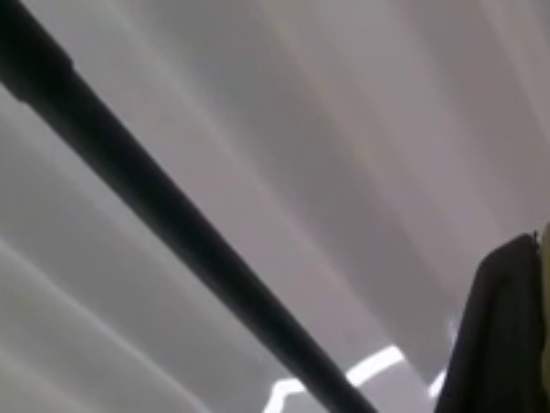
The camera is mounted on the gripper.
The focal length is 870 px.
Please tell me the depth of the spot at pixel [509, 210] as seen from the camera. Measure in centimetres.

The depth is 127.4 centimetres.

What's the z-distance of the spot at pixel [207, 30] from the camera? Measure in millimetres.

About 1096 millimetres from the camera.

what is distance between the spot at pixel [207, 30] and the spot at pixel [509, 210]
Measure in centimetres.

51.2 centimetres

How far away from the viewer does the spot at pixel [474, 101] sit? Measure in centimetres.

Looks like 114.6 centimetres.

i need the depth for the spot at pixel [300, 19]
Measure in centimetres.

That's 108.8 centimetres.

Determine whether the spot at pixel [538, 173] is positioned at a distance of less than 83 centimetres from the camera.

nope

